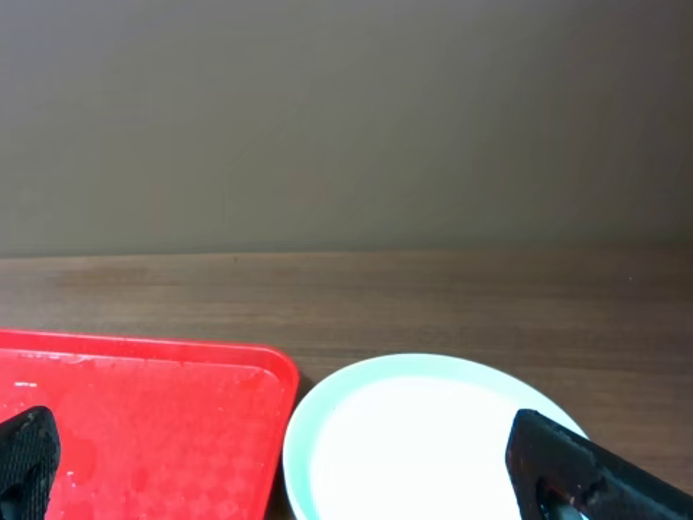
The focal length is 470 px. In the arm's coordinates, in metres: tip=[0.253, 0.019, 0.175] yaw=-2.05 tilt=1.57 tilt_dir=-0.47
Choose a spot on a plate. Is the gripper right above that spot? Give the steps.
Plate: at (432, 442)
Going straight down, the gripper lands: below the picture
Offset right in the picture ~ 0.087 m
Offset up in the picture ~ 0.166 m
Picture right, in the arm's axes = (cos(yaw), sin(yaw)) = (cos(-2.05), sin(-2.05)) = (-0.461, -0.887)
Picture up, in the arm's axes = (-sin(yaw), cos(yaw)) = (0.887, -0.461)
Move = offset right * picture right + offset up * picture up = 0.087 * (-0.461, -0.887) + 0.166 * (0.887, -0.461) = (0.107, -0.154) m
Goal = tip + move = (0.253, 0.019) + (0.107, -0.154) = (0.360, -0.135) m
Length of the move = sqrt(0.107**2 + (-0.154)**2) = 0.188 m
Lined up (within 0.02 m)? 0.188 >= 0.02, so no
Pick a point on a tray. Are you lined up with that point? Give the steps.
Tray: at (72, 405)
Going straight down, the gripper lands: below the picture
Offset right in the picture ~ -0.190 m
Offset up in the picture ~ 0.225 m
Picture right, in the arm's axes = (cos(yaw), sin(yaw)) = (cos(-2.05), sin(-2.05)) = (-0.461, -0.887)
Picture up, in the arm's axes = (-sin(yaw), cos(yaw)) = (0.887, -0.461)
Move = offset right * picture right + offset up * picture up = -0.190 * (-0.461, -0.887) + 0.225 * (0.887, -0.461) = (0.287, 0.065) m
Goal = tip + move = (0.253, 0.019) + (0.287, 0.065) = (0.540, 0.084) m
Length of the move = sqrt(0.287**2 + 0.065**2) = 0.294 m
Lined up (within 0.02 m)? 0.294 >= 0.02, so no
